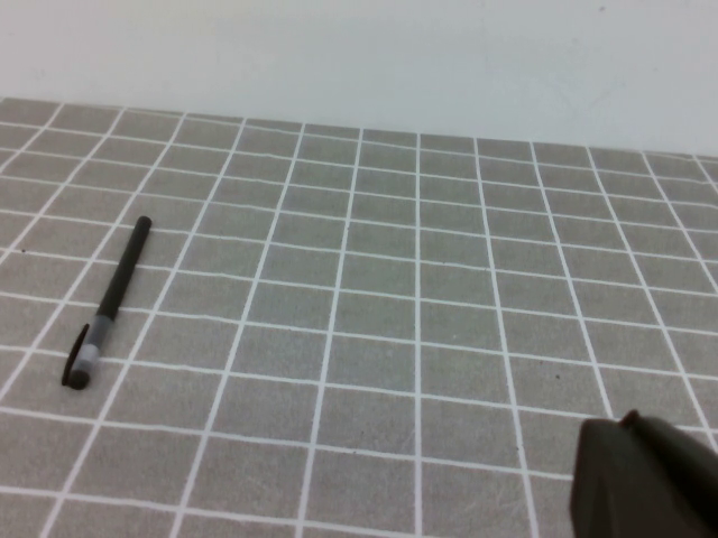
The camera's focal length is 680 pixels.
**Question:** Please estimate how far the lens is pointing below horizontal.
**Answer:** About 37°.

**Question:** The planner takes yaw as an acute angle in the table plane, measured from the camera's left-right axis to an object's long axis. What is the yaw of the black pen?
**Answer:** About 89°.

